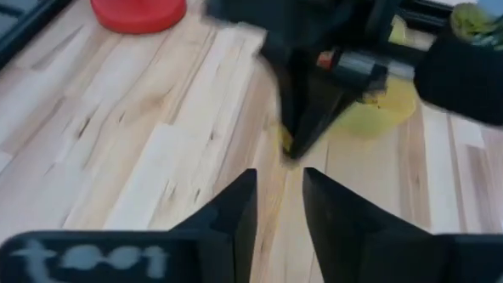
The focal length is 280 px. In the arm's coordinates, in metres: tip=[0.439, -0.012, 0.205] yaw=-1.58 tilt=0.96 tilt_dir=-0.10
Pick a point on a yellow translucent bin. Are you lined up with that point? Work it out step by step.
Yellow translucent bin: at (368, 120)
Going straight down, the gripper lands at: (242, 267)
Offset right in the image ~ 0.149 m
Offset up in the image ~ 0.162 m
Image right, in the arm's axes = (cos(yaw), sin(yaw)) = (cos(-1.58), sin(-1.58)) = (-0.009, -1.000)
Image up, in the arm's axes = (-sin(yaw), cos(yaw)) = (1.000, -0.009)
Move = offset right * image right + offset up * image up = 0.149 * (-0.009, -1.000) + 0.162 * (1.000, -0.009) = (0.161, -0.150) m
Goal = tip + move = (0.439, -0.012) + (0.161, -0.150) = (0.600, -0.162) m
Distance to move = sqrt(0.161**2 + (-0.150)**2) = 0.220 m
Lined up (within 0.02 m)? 0.220 >= 0.02, so no
